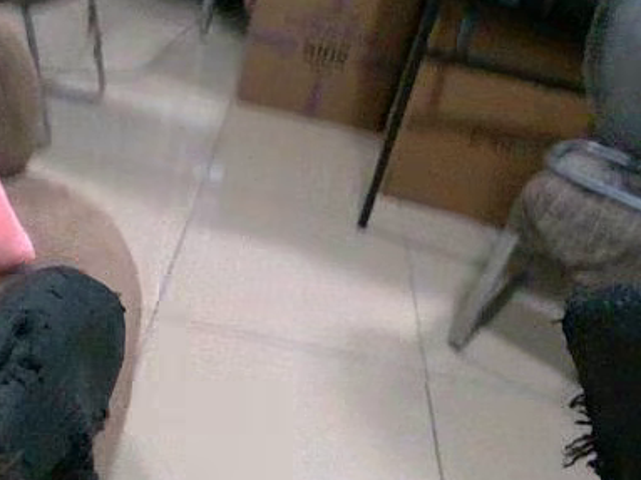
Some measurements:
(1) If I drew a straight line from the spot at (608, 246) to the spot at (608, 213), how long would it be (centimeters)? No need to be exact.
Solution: 6
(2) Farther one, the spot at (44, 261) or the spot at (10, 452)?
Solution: spot at (44, 261)
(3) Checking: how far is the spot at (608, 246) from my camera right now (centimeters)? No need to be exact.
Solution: 114
